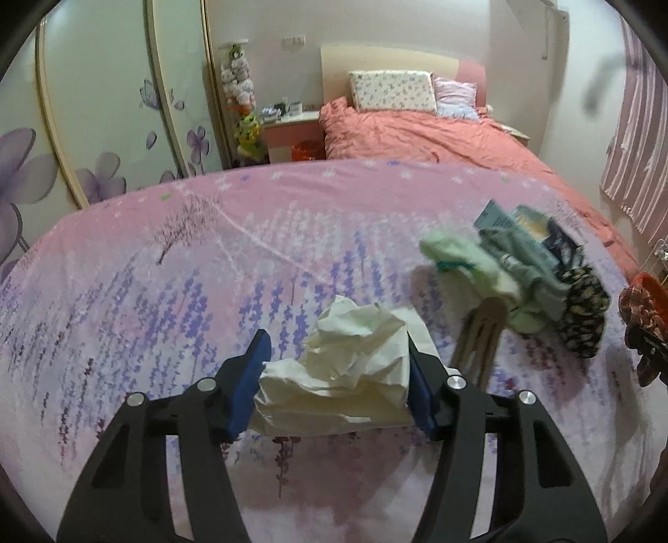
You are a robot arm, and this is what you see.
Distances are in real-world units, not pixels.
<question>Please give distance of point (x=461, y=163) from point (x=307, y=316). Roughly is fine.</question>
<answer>Roughly 46 inches.</answer>
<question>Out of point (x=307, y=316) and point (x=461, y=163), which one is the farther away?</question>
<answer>Point (x=461, y=163).</answer>
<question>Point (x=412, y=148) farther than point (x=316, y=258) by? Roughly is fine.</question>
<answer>Roughly 34 inches.</answer>
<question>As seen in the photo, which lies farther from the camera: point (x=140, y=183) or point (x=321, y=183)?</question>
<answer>Point (x=140, y=183).</answer>
